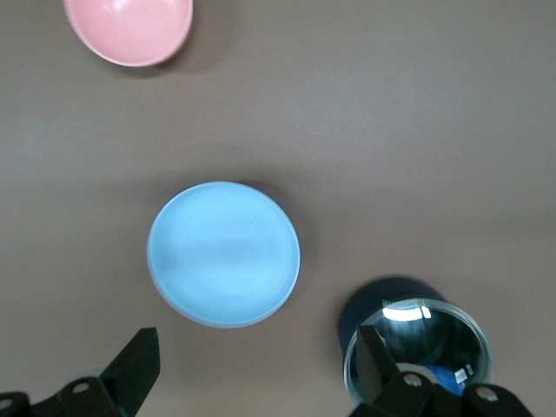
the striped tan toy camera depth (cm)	not in frame
closest between the surface at (487, 388) and the surface at (259, 220)	surface at (487, 388)
blue plate (x, y)	(224, 254)
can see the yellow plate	no
the surface at (129, 316) distance to camera (cm)	46
